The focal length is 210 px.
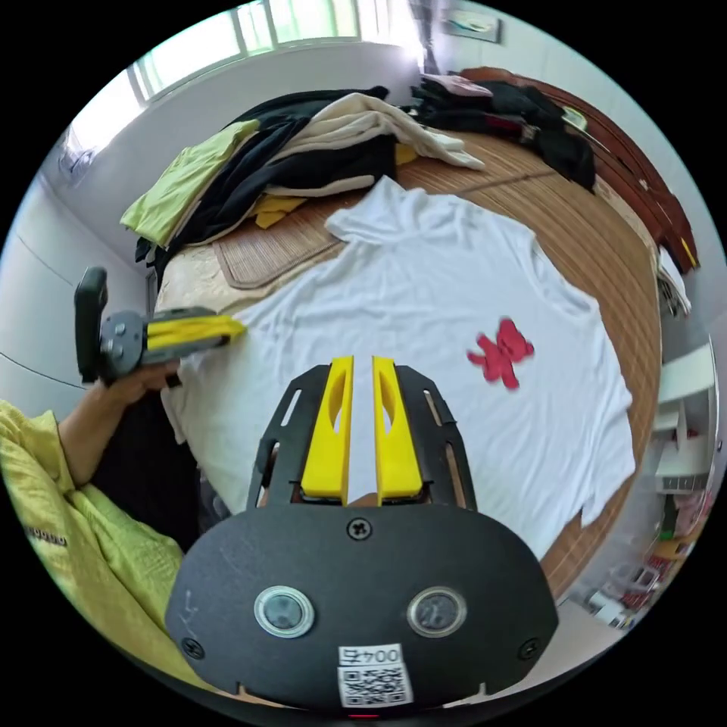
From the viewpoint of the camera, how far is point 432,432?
0.250ft

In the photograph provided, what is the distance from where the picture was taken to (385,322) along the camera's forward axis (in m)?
0.271

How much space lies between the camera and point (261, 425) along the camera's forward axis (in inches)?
8.78

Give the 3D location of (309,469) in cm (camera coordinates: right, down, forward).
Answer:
(-1.9, 3.3, 6.4)

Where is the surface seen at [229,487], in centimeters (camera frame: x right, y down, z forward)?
(-16.9, 14.4, 20.3)

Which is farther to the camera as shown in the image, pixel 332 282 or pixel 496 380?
pixel 332 282

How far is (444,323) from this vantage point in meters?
0.270

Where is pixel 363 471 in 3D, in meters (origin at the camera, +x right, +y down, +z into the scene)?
(-0.003, 0.112, 0.217)

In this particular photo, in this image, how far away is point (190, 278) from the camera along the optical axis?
11.62 inches

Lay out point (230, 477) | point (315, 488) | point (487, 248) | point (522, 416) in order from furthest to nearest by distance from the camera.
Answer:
point (487, 248)
point (522, 416)
point (230, 477)
point (315, 488)

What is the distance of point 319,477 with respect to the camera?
2.43 inches

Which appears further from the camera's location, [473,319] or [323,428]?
[473,319]

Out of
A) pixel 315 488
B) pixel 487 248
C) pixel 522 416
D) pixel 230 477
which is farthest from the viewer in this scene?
pixel 487 248

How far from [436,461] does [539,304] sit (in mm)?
366

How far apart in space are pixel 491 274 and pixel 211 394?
1.465 feet

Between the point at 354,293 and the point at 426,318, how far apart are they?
0.347 feet

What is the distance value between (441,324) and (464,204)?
10.89 inches

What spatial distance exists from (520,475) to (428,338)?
225mm

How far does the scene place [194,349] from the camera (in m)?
0.200

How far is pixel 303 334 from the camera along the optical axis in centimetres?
26.4

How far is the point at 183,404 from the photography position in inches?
8.92

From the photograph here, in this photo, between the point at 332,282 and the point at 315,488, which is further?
the point at 332,282

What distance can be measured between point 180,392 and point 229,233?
1.130ft
